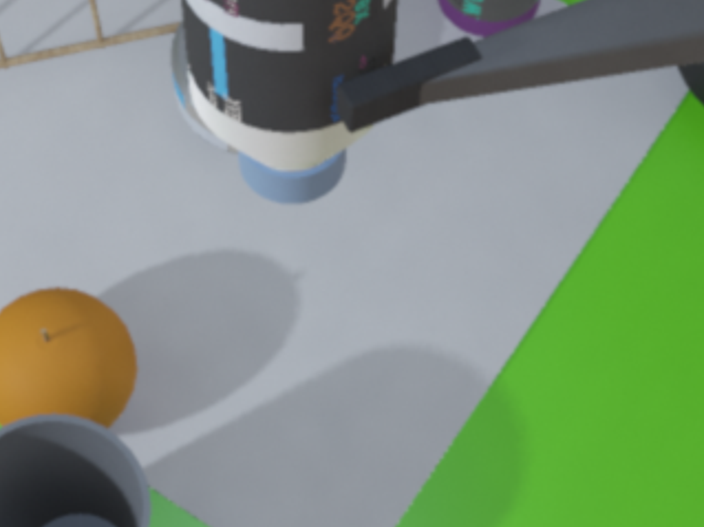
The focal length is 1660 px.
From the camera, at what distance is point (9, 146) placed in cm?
82.3

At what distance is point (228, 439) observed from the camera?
2.501 ft

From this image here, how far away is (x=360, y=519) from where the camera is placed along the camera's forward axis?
2.456 ft

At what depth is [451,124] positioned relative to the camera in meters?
0.83

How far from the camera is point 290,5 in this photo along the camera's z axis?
0.37 metres

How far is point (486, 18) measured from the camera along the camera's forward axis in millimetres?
840

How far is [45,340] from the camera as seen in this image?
0.71 metres
